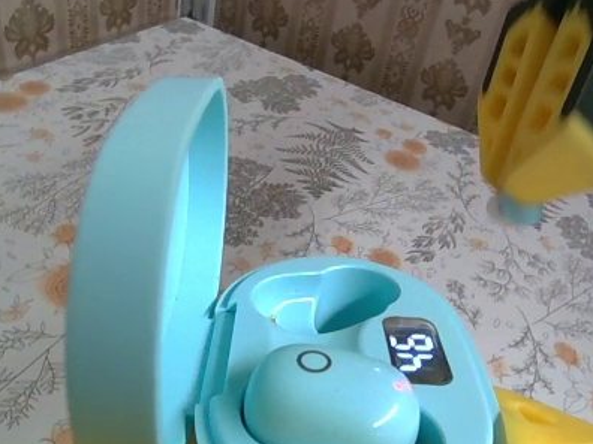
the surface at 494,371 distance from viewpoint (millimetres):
423
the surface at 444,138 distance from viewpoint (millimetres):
701
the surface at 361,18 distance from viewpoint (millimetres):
793
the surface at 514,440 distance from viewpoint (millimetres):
69
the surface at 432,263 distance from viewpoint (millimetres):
509
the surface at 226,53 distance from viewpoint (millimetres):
781
